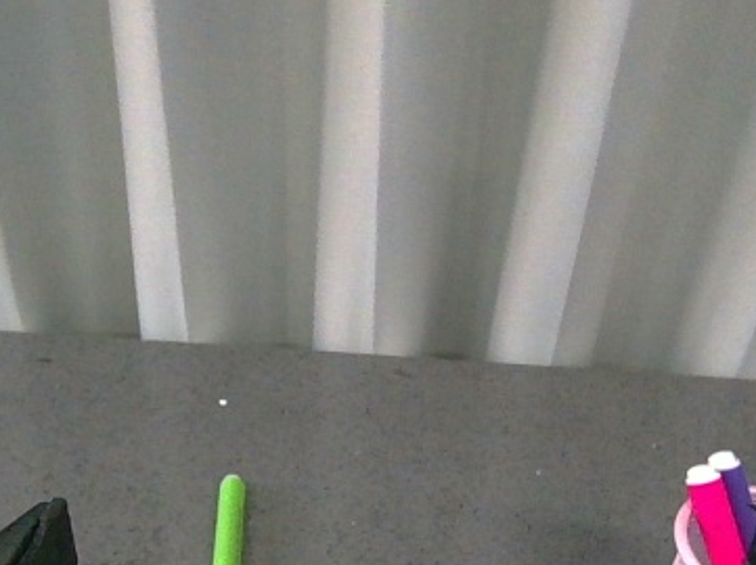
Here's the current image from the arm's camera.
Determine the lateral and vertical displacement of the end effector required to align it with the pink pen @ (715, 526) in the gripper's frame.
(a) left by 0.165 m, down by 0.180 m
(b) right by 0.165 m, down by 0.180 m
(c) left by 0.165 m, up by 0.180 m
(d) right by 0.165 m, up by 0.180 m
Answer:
(b) right by 0.165 m, down by 0.180 m
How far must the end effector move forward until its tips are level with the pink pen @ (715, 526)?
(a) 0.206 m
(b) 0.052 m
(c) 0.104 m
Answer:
(a) 0.206 m
